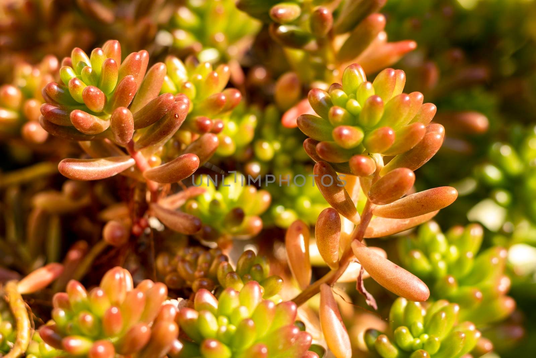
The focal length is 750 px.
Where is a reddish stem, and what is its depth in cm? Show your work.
Position in the image: (142, 168)
Endpoints: (130, 141), (157, 198)
Size in the image = sqrt((157 - 130)^2 + (198 - 141)^2) = 63 px
Physical size ≈ 1.5 cm
Depth = focal length * physical size / size in the image = 750 * 1.5 / 63 = 17.9 cm
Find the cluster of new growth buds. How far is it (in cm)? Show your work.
Position in the image: (371, 144)
Endpoints: (342, 75), (411, 226)
Size in the image = sqrt((411 - 342)^2 + (226 - 75)^2) = 166 px
Physical size ≈ 3.5 cm
Depth = focal length * physical size / size in the image = 750 * 3.5 / 166 = 15.8 cm
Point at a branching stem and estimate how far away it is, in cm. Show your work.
Position in the image: (343, 257)
Endpoints: (300, 305), (378, 169)
Size in the image = sqrt((378 - 300)^2 + (305 - 169)^2) = 157 px
Physical size ≈ 3.5 cm
Depth = focal length * physical size / size in the image = 750 * 3.5 / 157 = 16.7 cm
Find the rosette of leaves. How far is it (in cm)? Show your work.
Position in the image: (125, 125)
Endpoints: (65, 59), (199, 228)
Size in the image = sqrt((199 - 65)^2 + (228 - 59)^2) = 216 px
Physical size ≈ 4.7 cm
Depth = focal length * physical size / size in the image = 750 * 4.7 / 216 = 16.3 cm
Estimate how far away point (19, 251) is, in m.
0.208
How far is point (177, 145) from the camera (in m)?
0.186
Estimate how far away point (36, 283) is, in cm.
18.2
